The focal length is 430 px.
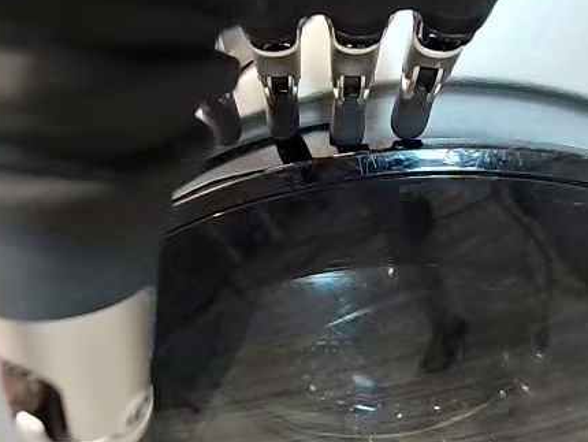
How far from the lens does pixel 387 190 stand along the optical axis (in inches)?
6.47

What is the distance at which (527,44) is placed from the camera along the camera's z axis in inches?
7.39

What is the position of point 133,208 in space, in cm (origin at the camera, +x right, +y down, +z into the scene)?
(-2.4, -0.2, 6.5)

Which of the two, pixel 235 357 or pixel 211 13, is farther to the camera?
pixel 235 357

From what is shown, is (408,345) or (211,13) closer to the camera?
(211,13)

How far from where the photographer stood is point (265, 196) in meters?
0.170

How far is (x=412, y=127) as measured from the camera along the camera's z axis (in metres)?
0.154

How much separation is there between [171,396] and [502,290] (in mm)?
185

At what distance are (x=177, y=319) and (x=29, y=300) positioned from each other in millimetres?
153

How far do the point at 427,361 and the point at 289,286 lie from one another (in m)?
0.083

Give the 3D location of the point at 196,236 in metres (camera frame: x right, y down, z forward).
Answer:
(-0.041, 0.006, 0.184)

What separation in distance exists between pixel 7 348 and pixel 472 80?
0.651ft

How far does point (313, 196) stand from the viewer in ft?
0.552

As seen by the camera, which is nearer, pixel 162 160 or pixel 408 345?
pixel 162 160

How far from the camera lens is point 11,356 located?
69 millimetres

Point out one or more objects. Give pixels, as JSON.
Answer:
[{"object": "door", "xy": [445, 334]}]

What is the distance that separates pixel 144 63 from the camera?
55 mm

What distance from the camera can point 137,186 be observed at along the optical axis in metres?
0.063
